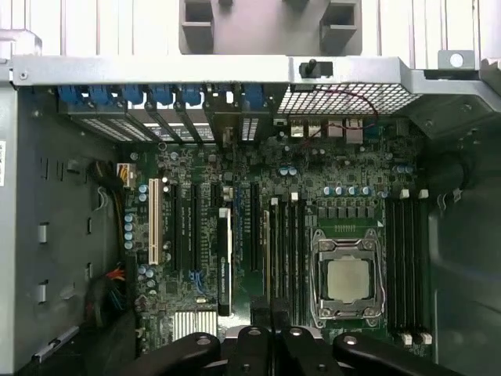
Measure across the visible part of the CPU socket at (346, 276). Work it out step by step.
Actual size ≈ 8.2 cm
Edges: (346, 239), (348, 318)
Apparent size = √((348 - 346)² + (318 - 239)²) = 79 px
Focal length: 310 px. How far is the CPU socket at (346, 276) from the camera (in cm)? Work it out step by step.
Depth = focal length × actual size / apparent size = 310 × 8.2 / 79 = 32.2 cm
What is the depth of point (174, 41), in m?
0.348
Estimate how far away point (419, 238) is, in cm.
32.8
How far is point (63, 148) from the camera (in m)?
0.224
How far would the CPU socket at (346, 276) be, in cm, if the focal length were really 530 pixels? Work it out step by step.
Depth = focal length × actual size / apparent size = 530 × 8.2 / 79 = 55.0 cm
